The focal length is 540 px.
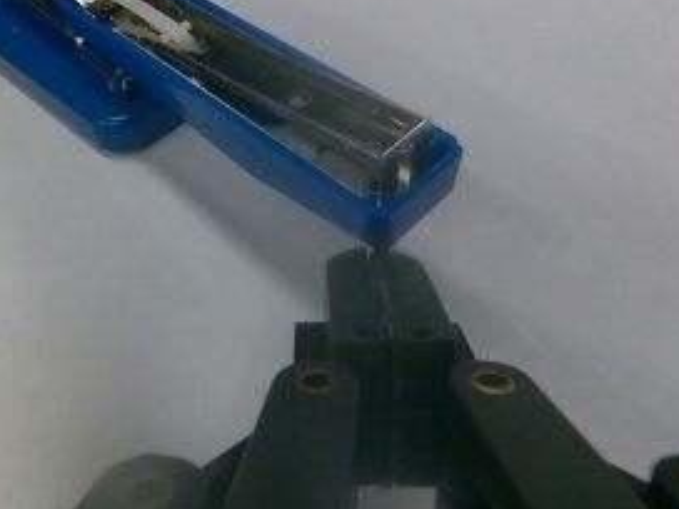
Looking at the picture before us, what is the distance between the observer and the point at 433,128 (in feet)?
0.324

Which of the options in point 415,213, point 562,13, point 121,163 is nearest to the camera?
point 415,213

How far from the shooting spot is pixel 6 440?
10.8cm

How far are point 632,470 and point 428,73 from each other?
0.392 feet

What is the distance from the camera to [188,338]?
121mm

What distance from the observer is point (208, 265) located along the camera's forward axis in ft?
0.430

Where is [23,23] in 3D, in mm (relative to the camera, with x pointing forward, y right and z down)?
(163, -97, -71)

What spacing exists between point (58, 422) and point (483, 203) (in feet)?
0.365

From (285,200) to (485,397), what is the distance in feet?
0.287

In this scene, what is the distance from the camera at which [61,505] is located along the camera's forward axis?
10.2cm

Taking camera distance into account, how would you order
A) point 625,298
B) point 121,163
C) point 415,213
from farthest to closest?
point 121,163
point 625,298
point 415,213

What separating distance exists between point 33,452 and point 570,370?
113mm

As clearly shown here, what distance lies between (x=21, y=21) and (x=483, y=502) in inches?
7.21

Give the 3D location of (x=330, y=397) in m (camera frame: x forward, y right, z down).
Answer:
(0.067, -0.001, 0.018)

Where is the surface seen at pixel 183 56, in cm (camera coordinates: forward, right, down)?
(12.3, -3.6, -4.6)

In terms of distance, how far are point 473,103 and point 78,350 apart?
12.5 centimetres

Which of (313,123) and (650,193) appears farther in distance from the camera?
(650,193)

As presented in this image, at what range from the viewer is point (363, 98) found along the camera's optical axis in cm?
10.5

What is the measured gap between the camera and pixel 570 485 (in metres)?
0.052

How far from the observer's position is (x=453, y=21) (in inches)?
7.18

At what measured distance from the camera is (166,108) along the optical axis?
5.89 inches

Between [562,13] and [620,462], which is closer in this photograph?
[620,462]

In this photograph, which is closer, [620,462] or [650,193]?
[620,462]
